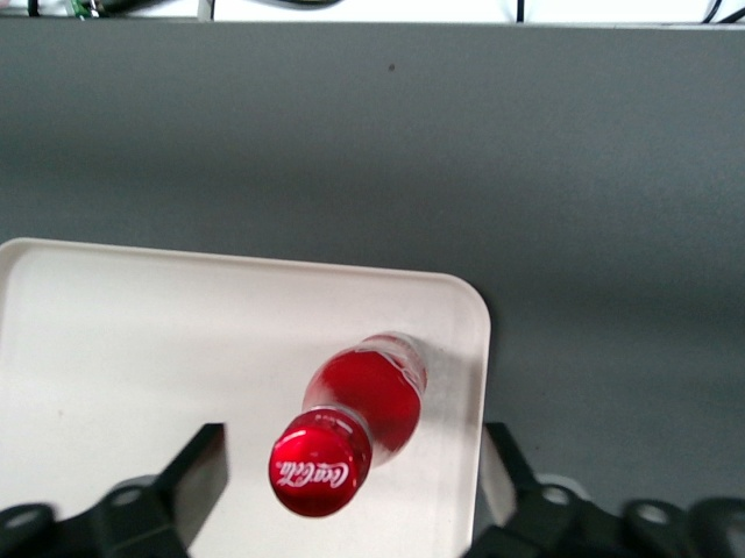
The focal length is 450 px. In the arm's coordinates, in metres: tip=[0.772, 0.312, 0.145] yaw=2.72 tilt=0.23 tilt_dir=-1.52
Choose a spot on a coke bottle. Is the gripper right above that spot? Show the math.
Coke bottle: pixel (357, 419)
Going straight down, the gripper lands at: (349, 433)
Gap right in the picture ~ 0.004 m
Gap up in the picture ~ 0.007 m
Picture right, in the arm's axes = (cos(yaw), sin(yaw)) = (cos(2.72), sin(2.72)) = (-0.912, 0.409)
Picture up, in the arm's axes = (-sin(yaw), cos(yaw)) = (-0.409, -0.912)
Move = gap right * picture right + gap up * picture up = 0.004 * (-0.912, 0.409) + 0.007 * (-0.409, -0.912) = (-0.007, -0.005) m
Goal = tip + move = (0.772, 0.312) + (-0.007, -0.005) = (0.765, 0.307) m
Distance to move = sqrt((-0.007)**2 + (-0.005)**2) = 0.009 m
Lined up (within 0.02 m)? 0.009 < 0.02, so yes
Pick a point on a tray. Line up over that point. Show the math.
Tray: pixel (133, 345)
Going straight down, the gripper lands at: (349, 433)
Gap right in the picture ~ -0.188 m
Gap up in the picture ~ 0.021 m
Picture right, in the arm's axes = (cos(yaw), sin(yaw)) = (cos(2.72), sin(2.72)) = (-0.912, 0.409)
Picture up, in the arm's axes = (-sin(yaw), cos(yaw)) = (-0.409, -0.912)
Move = gap right * picture right + gap up * picture up = -0.188 * (-0.912, 0.409) + 0.021 * (-0.409, -0.912) = (0.163, -0.096) m
Goal = tip + move = (0.772, 0.312) + (0.163, -0.096) = (0.935, 0.216) m
Distance to move = sqrt(0.163**2 + (-0.096)**2) = 0.189 m
Lined up to begin with (within 0.02 m)? 0.189 >= 0.02, so no
